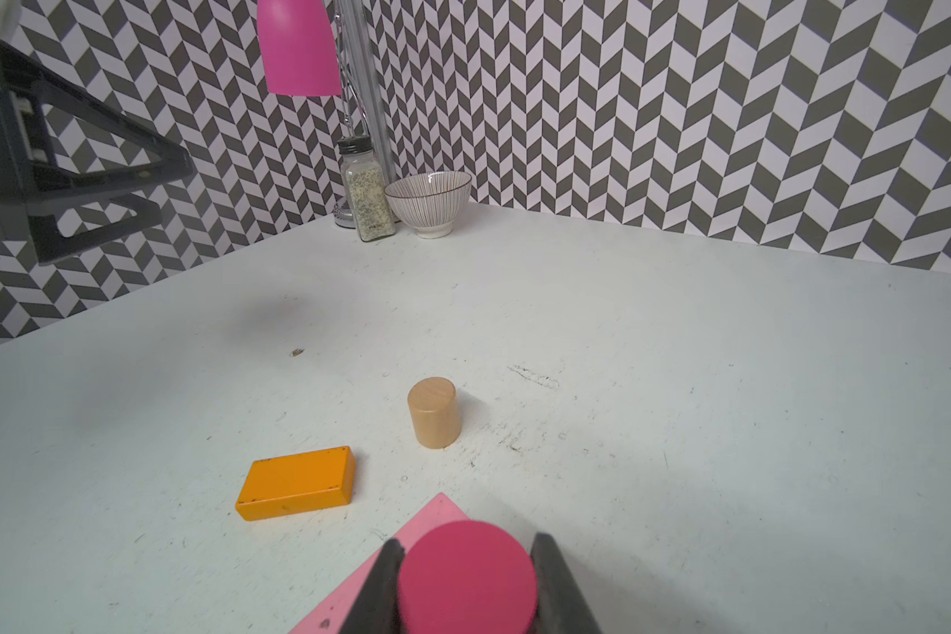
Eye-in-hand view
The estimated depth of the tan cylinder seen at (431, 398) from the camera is 21.4 centimetres.
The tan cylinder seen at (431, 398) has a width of 2.8 centimetres.
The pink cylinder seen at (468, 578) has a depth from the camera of 7.4 centimetres.
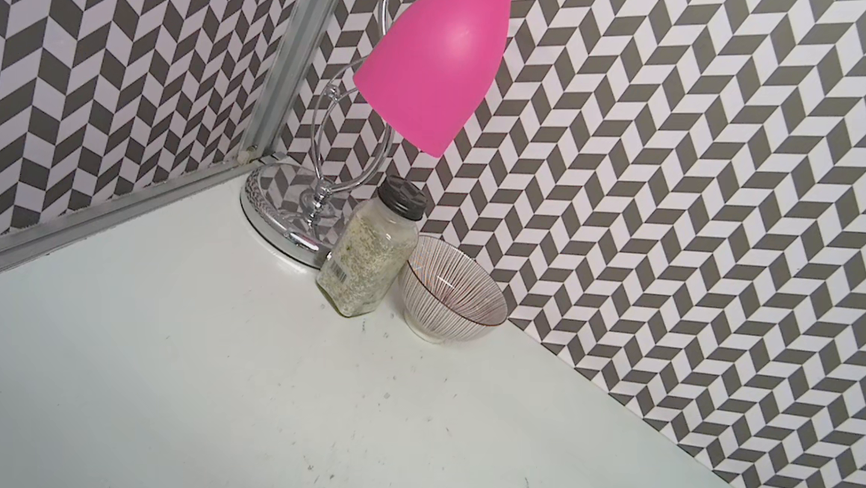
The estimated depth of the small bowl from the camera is 43.1 centimetres.
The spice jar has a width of 5.7 centimetres.
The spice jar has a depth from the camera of 40.8 centimetres.
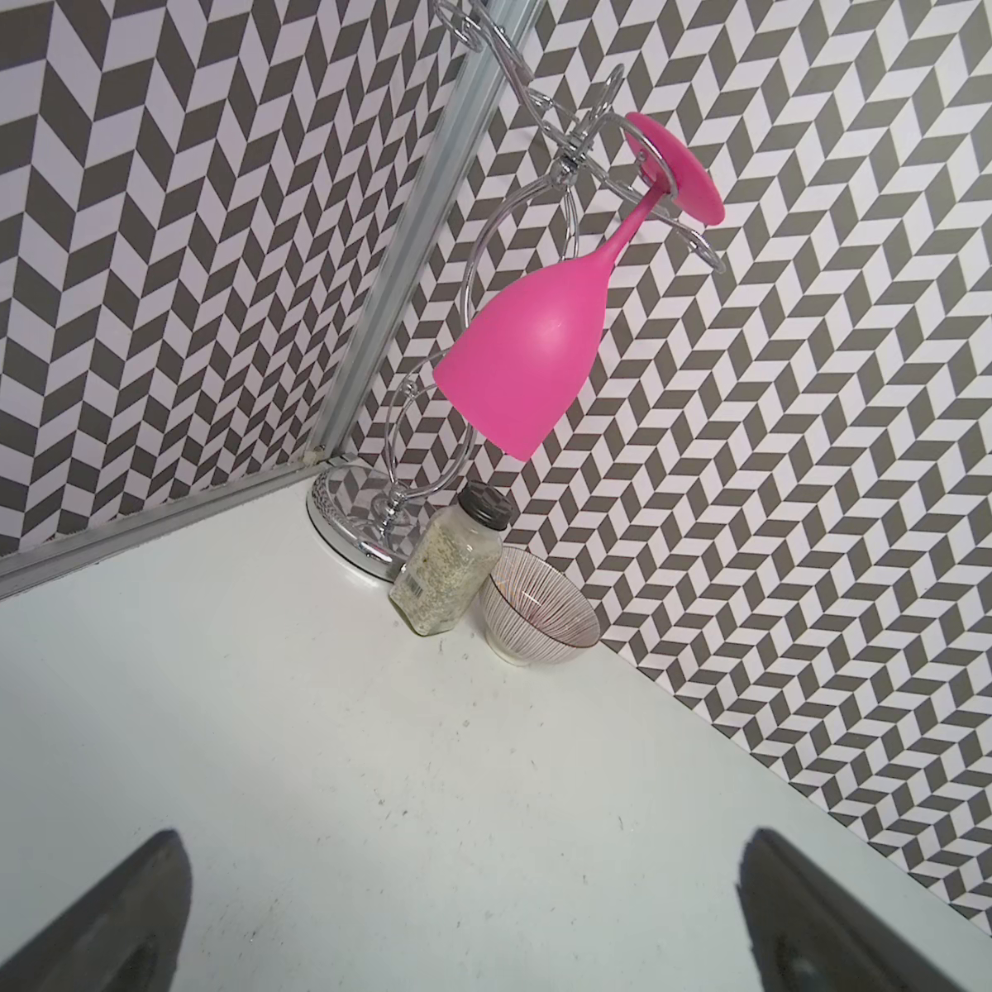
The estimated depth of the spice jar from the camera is 41.9 centimetres.
